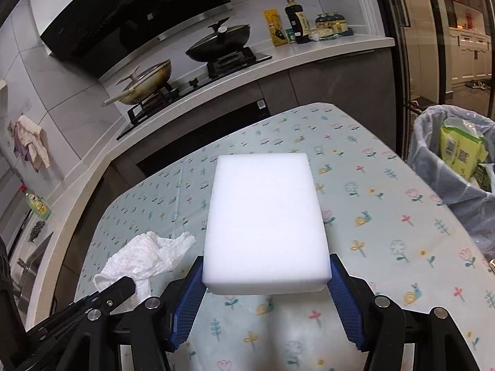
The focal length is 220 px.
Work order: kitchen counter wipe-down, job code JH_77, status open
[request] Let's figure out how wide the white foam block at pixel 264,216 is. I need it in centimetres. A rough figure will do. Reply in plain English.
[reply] It's about 7 cm across.
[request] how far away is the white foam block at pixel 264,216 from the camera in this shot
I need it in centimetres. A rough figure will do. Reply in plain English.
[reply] 13 cm or so.
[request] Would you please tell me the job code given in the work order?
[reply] JH_77
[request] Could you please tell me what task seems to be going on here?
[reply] Gripping a white block
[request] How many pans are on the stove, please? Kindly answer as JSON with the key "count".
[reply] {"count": 2}
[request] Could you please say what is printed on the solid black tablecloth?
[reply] It's pale, not black, with small flowers printed on it.
